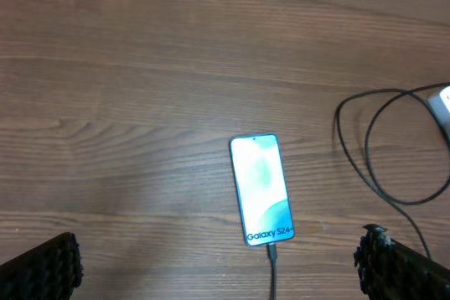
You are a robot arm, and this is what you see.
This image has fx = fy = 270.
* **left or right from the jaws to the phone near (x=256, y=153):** Right.
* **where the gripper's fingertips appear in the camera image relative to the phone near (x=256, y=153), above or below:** Below.
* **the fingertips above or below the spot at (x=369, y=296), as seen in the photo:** Above.
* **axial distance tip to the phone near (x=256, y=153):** 29.0 centimeters.
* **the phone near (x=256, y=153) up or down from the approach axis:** Down.
